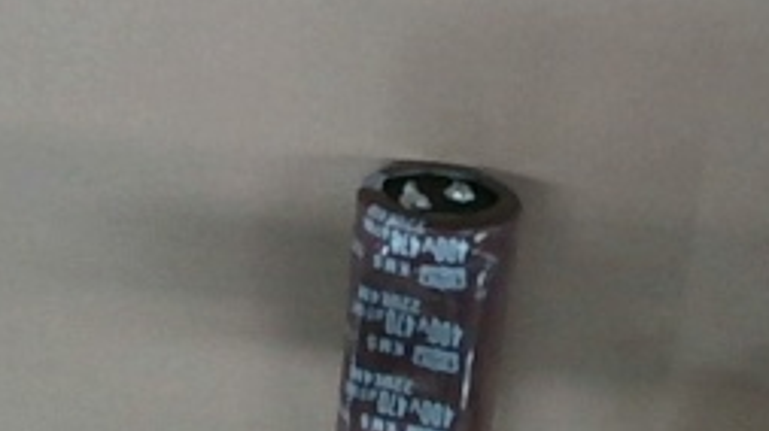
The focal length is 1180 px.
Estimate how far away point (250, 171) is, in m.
0.232
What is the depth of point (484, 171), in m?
0.228
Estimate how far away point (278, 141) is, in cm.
23.0
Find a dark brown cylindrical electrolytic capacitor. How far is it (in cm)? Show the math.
Location: (433, 247)
Edge pixels: (347, 335), (498, 353)
Size in the image = √((498 - 347)² + (353 - 335)²) = 152 px
Real size ≈ 2.7 cm
Distance = focal length × real size / size in the image = 1180 × 2.7 / 152 = 21.0 cm
